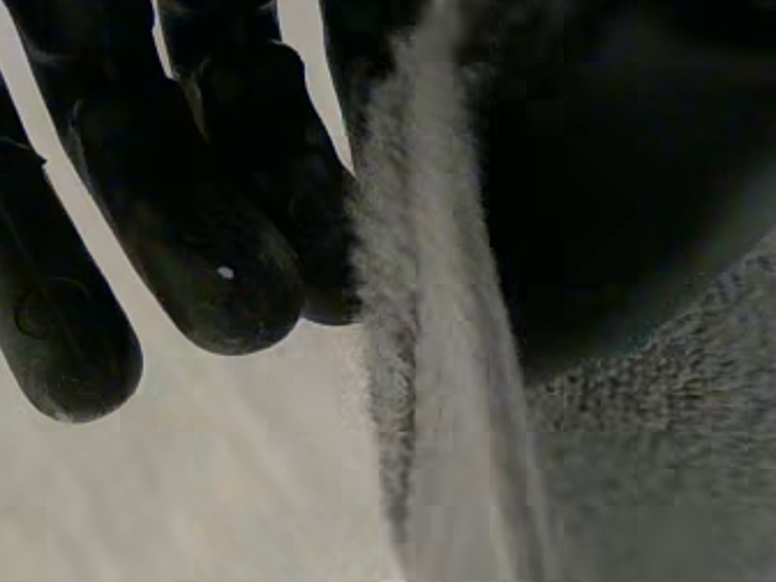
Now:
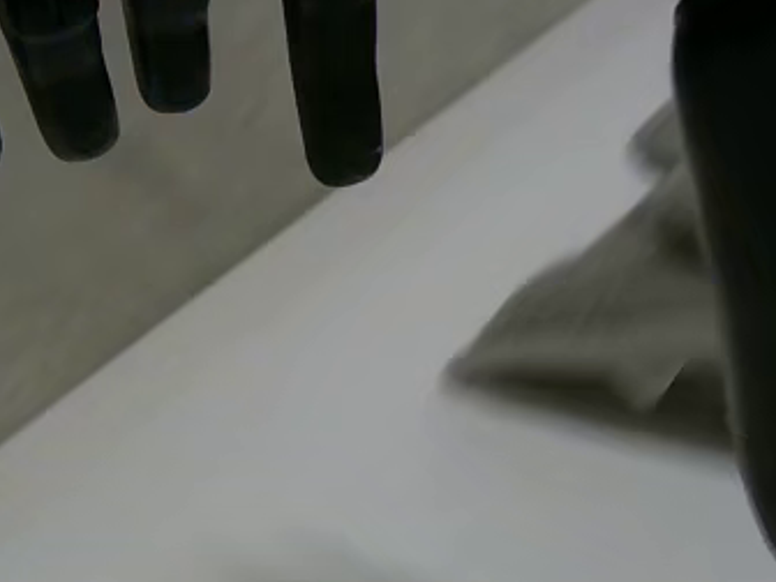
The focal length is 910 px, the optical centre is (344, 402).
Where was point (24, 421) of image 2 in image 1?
out of view
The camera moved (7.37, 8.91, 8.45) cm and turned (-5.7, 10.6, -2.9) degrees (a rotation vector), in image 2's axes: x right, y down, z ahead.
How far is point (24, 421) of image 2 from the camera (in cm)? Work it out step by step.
In image 1: out of view, so can't triangulate
Depth by eye: about 61.1 cm
